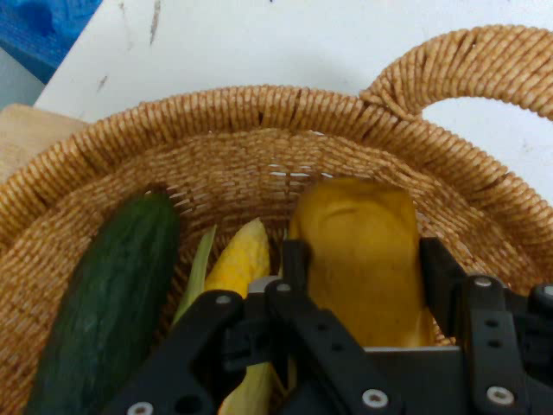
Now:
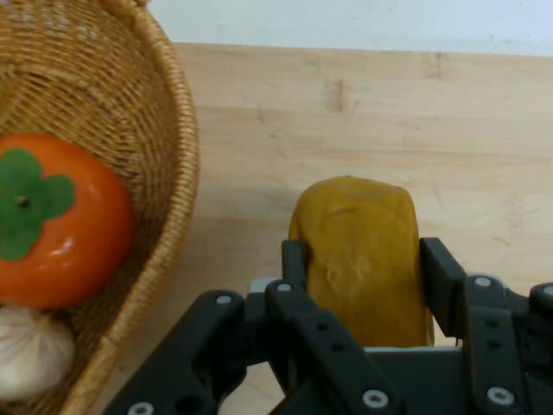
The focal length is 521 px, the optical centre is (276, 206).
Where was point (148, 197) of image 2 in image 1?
out of view
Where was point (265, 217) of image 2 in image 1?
out of view
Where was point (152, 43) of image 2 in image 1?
out of view
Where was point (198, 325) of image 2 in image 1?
on the gripper
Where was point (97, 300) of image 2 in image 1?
out of view
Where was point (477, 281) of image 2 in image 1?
on the gripper
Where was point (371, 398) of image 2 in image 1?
on the gripper
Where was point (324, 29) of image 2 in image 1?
out of view
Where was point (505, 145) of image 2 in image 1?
out of view
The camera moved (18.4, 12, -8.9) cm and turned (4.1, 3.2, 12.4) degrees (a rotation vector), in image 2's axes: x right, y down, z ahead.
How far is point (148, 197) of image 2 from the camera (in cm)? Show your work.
In image 1: out of view, so can't triangulate
Depth by eye ≈ 31.4 cm
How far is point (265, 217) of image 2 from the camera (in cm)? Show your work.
In image 1: out of view, so can't triangulate
Depth by eye ≈ 31.9 cm
